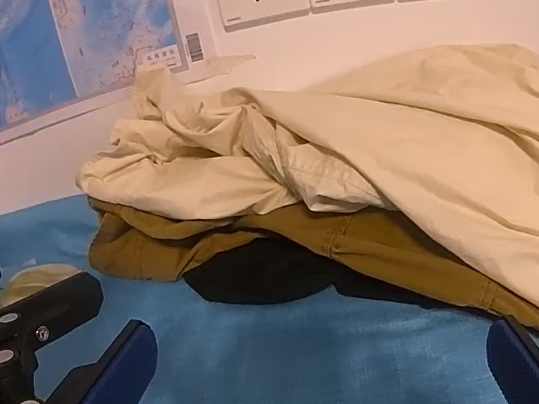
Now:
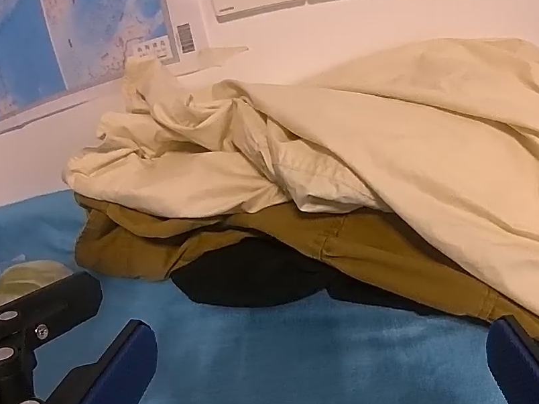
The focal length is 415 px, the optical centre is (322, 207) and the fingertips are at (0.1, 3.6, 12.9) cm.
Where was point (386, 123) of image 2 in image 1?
[390, 127]
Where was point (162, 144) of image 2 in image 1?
[174, 149]
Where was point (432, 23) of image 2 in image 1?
[431, 30]
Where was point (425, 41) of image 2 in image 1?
[425, 48]
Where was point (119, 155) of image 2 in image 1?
[132, 160]
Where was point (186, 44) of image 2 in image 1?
[195, 53]
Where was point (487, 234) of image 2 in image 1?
[486, 229]
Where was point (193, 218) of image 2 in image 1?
[206, 219]
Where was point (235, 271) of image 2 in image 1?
[246, 270]
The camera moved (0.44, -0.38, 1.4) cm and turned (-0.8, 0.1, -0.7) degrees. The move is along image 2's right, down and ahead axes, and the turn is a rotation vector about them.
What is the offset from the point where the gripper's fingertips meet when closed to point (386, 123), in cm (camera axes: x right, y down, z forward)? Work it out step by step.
Match in image 1: (390, 127)
Lens distortion: small
Corrected for the turn = (390, 127) rotated by (0.8, -0.1, 0.7) degrees = (390, 122)
Disparity in x = 390 - 386 = 4 px, too small to triangulate
Depth: about 25.6 cm
Right of the camera = (x - centre x) * depth / focal length = (386 - 322) * 25.6 / 415 = 3.9 cm
Down from the camera = (y - centre y) * depth / focal length = (123 - 207) * 25.6 / 415 = -5.2 cm
Offset = (right, down, depth) - fingertips = (3.9, -5.2, 25.6) - (0.1, 3.6, 12.9) = (3.8, -8.8, 12.7) cm
Between the fingers? no
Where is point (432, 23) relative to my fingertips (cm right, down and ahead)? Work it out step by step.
Match in image 1: (431, 30)
Lens distortion: too large to triangulate
Depth: about 29.7 cm
Right of the camera: about 8.7 cm
Down from the camera: about -14.6 cm
Offset = (right, down, depth) - fingertips = (8.7, -14.6, 29.7) - (0.1, 3.6, 12.9) = (8.6, -18.2, 16.8) cm
Between the fingers? no
